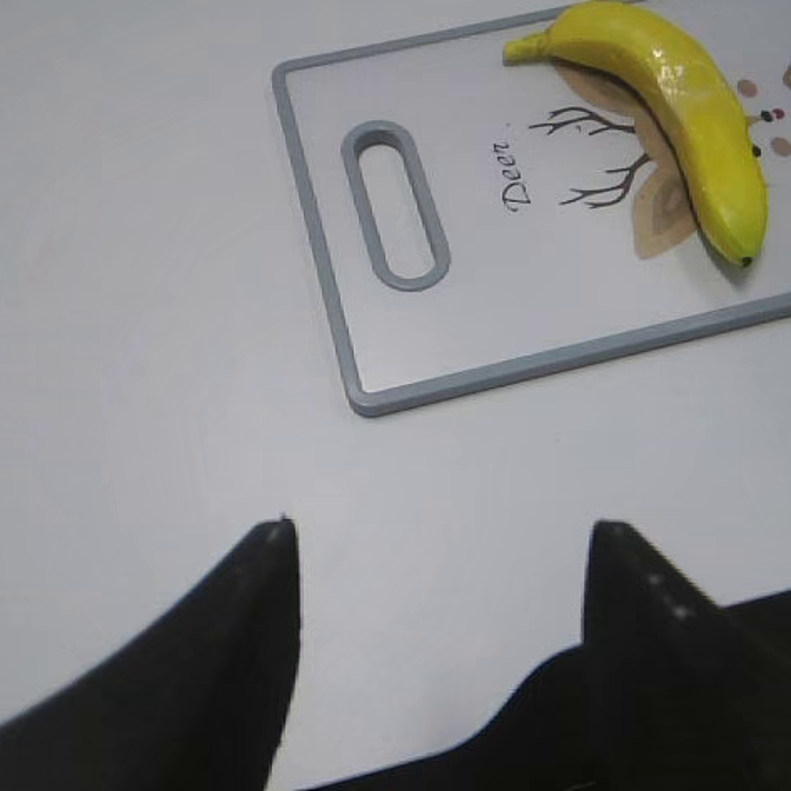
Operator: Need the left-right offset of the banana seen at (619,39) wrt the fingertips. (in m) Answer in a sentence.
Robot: In the left-right direction, the banana seen at (619,39) is displaced from the claw by 0.099 m to the right.
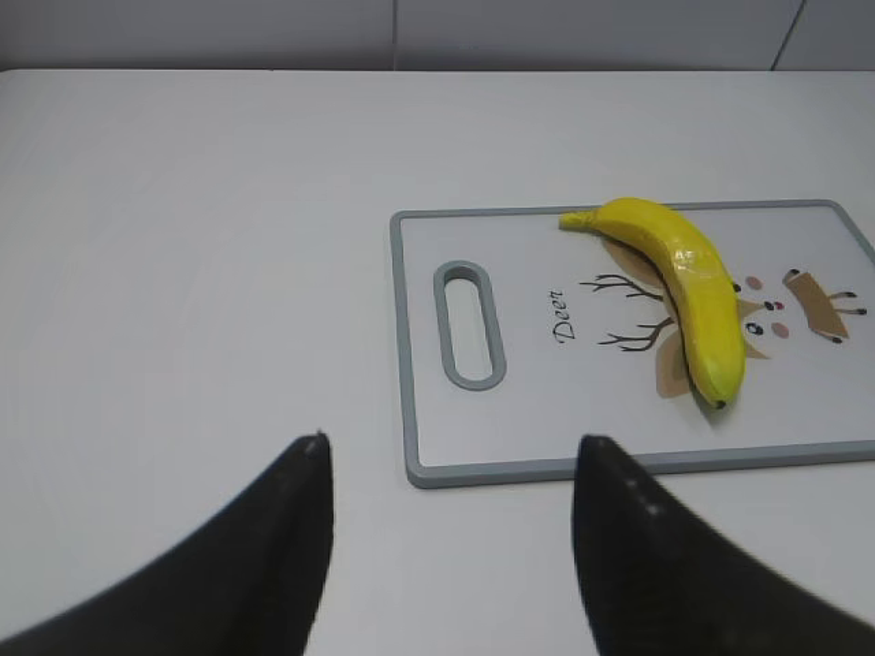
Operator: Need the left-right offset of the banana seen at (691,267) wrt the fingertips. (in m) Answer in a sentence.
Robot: In the left-right direction, the banana seen at (691,267) is displaced from the claw by 0.161 m to the right.
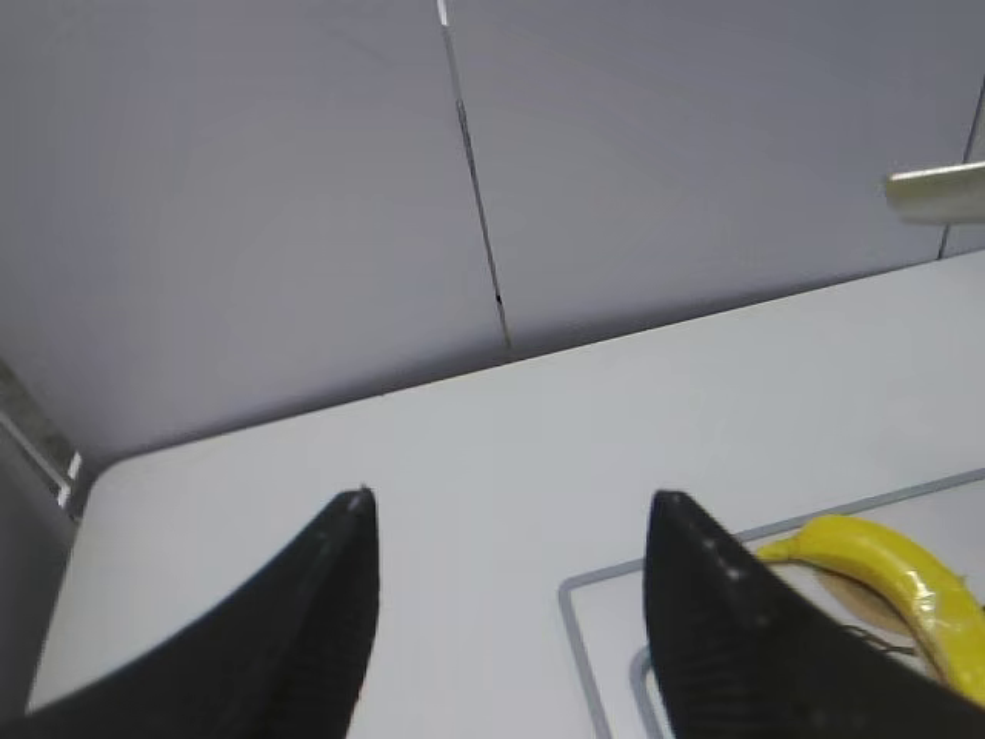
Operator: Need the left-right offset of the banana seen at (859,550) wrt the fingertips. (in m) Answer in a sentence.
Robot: In the left-right direction, the banana seen at (859,550) is displaced from the claw by 0.211 m to the right.
